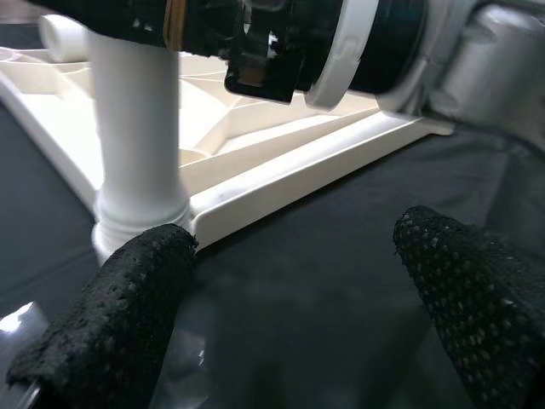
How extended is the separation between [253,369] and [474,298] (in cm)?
13.6

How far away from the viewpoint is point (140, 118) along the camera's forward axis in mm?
138

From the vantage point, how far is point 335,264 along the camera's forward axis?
9.40 inches

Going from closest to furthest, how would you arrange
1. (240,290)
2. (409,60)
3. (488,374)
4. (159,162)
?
(488,374) → (409,60) → (159,162) → (240,290)

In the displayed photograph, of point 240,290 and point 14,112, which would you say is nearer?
point 240,290

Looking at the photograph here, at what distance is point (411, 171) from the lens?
0.351 m

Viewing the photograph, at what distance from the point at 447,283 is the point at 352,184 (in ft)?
0.804

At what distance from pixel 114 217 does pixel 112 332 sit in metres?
0.131

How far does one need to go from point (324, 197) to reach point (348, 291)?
0.313 feet

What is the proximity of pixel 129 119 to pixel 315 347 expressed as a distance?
0.148 meters

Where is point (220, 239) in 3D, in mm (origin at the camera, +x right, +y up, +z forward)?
(-37, -24, 236)

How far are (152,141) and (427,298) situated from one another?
0.120 metres

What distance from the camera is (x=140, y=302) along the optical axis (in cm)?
6.6

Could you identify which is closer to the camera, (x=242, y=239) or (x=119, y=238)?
(x=119, y=238)

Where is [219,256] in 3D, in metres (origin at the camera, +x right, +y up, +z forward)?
(-0.037, -0.034, 0.227)

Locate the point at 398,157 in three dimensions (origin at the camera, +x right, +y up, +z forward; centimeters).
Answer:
(13.2, 5.0, 37.1)

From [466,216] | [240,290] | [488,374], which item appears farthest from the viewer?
[466,216]

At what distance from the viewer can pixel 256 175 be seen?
24.7 cm

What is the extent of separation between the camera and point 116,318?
6.0 centimetres

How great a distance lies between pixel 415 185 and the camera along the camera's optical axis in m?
0.331

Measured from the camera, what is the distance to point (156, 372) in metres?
0.072

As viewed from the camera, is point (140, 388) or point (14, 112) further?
point (14, 112)

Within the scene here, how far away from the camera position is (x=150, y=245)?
7.8 cm
